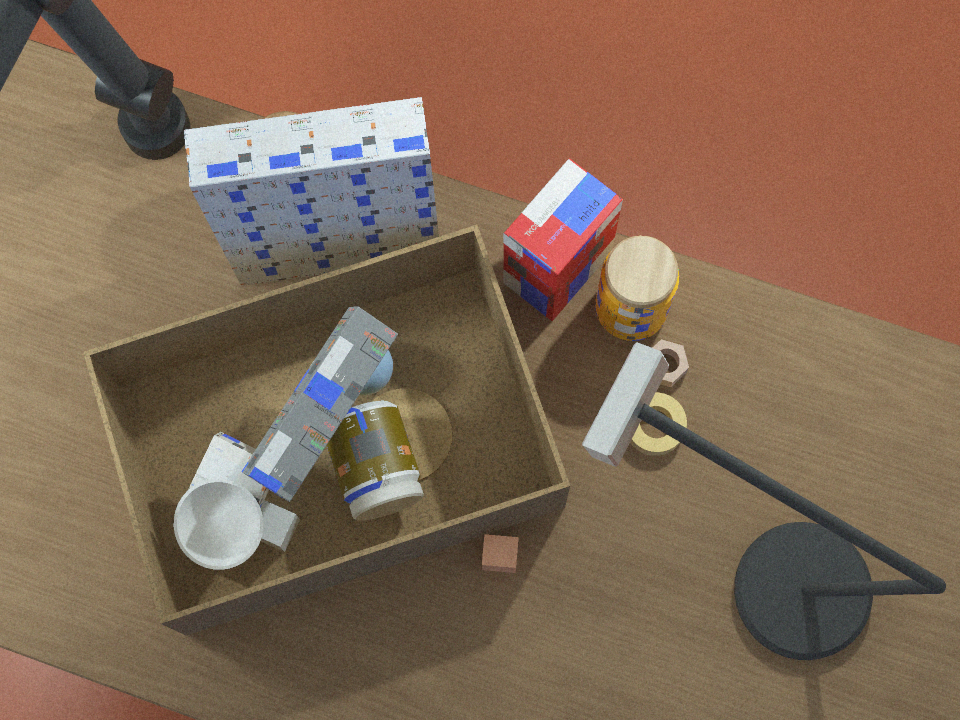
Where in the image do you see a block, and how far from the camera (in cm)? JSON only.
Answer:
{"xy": [500, 553], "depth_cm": 151.2}

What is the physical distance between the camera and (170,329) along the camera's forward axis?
1.49m

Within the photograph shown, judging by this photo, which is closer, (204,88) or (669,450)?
(669,450)

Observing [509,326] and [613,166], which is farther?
[613,166]

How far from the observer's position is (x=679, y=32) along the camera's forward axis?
246.0 centimetres

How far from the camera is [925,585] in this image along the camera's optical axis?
1249 millimetres

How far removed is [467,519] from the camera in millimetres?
1439

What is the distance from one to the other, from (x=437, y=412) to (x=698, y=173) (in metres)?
0.96

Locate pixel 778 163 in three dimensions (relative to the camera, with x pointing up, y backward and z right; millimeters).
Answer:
(291, -2405, 443)

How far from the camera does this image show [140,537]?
4.717 ft

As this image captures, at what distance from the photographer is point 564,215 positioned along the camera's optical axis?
58.04 inches

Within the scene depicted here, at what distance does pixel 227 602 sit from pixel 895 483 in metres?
0.64

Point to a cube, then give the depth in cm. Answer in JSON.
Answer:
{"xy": [277, 525], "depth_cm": 152.3}

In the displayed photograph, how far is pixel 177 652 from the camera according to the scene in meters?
1.53

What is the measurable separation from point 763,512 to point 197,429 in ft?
1.82

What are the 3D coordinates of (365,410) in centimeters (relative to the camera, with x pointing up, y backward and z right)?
(-4.7, -150.4, -10.6)

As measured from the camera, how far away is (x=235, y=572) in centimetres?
154.6

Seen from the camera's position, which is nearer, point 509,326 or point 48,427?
point 509,326

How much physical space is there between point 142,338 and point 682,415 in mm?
516
